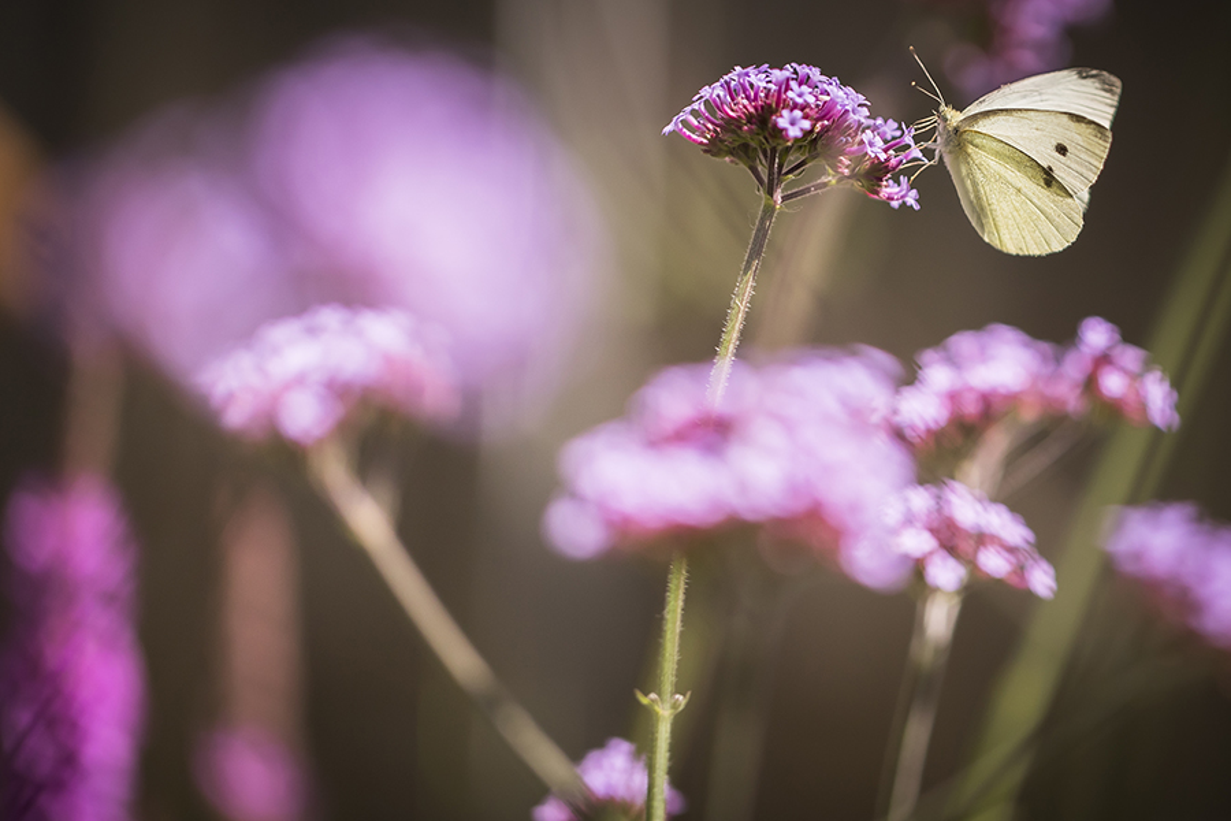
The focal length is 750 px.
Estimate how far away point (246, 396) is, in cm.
12.2
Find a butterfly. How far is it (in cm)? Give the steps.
Pixel: (1030, 156)
Edges: (980, 236), (1089, 69)
Size in pixels = √((1089 - 980)² + (236 - 69)²) = 199 px
Physical size ≈ 2.9 cm
Depth = focal length · physical size / size in pixels = 750 · 2.9 / 199 = 10.9 cm
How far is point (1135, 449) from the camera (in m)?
0.147
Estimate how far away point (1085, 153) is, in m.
0.106
